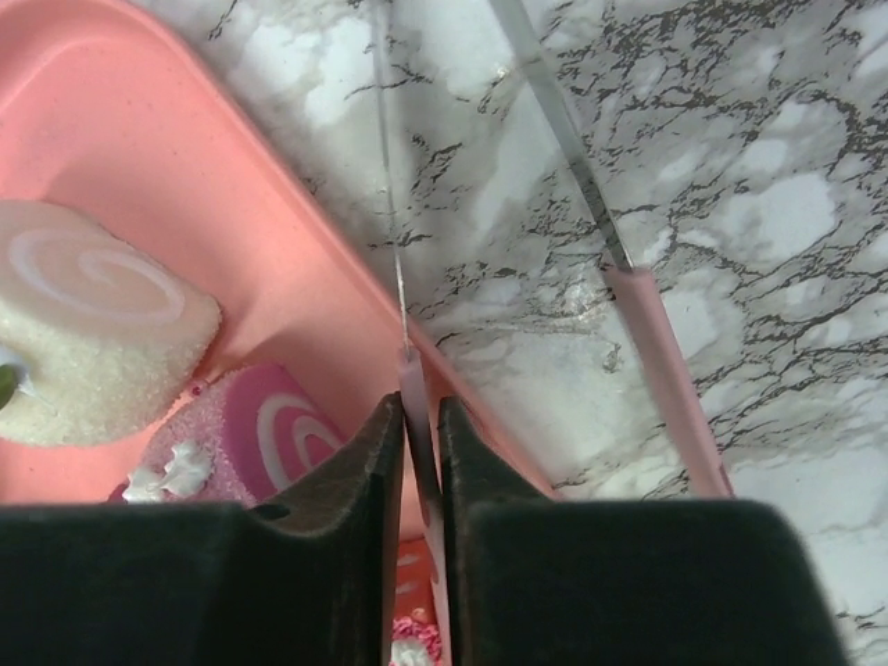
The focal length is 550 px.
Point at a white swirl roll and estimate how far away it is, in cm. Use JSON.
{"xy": [83, 333], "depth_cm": 11.2}
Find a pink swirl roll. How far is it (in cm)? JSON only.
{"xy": [264, 430], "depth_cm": 13.4}
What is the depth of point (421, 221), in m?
0.146
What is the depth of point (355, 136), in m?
0.139
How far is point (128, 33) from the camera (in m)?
0.131
